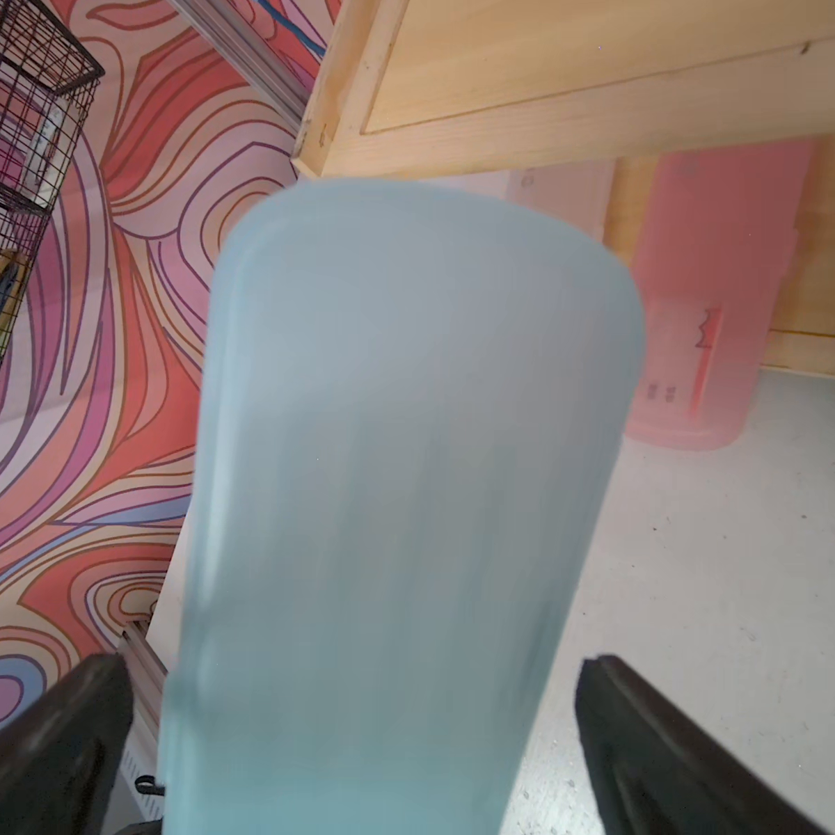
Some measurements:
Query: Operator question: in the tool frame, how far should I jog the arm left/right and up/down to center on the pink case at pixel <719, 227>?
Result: It's 21.2cm right and 5.8cm up.
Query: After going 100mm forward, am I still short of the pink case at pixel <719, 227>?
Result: Yep
